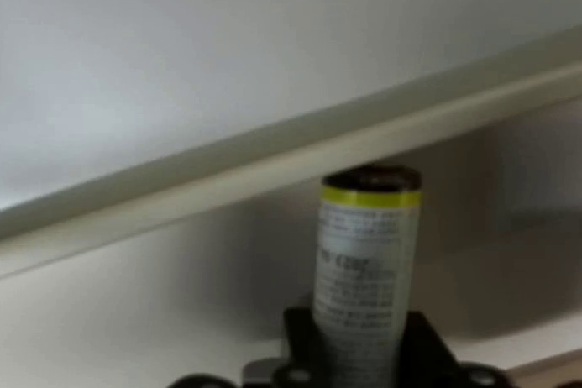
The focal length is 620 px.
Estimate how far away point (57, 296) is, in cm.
16.7
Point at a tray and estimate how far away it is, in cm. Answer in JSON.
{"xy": [176, 197], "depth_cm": 14.5}
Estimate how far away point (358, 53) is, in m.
0.157
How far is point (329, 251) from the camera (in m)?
0.151
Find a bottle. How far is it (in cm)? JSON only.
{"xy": [364, 261], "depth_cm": 14.6}
